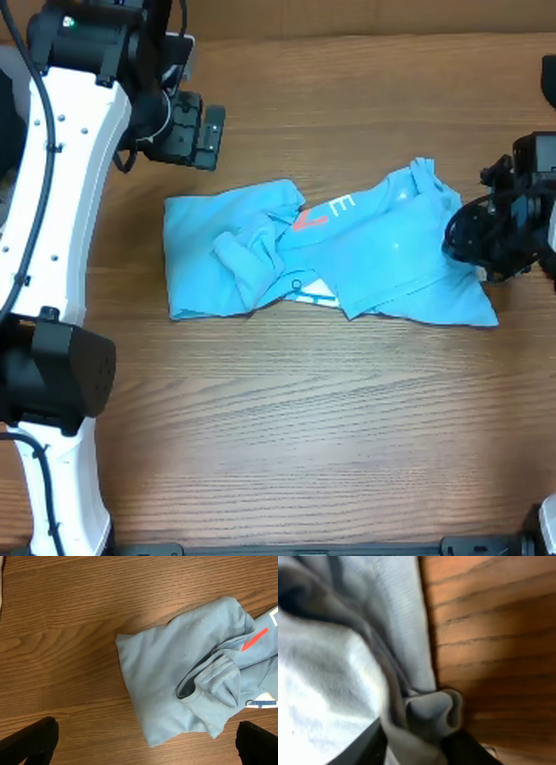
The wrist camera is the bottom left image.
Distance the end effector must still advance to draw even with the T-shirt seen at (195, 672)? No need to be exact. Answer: around 173 mm
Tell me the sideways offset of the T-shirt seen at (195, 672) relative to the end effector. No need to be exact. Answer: right 69 mm
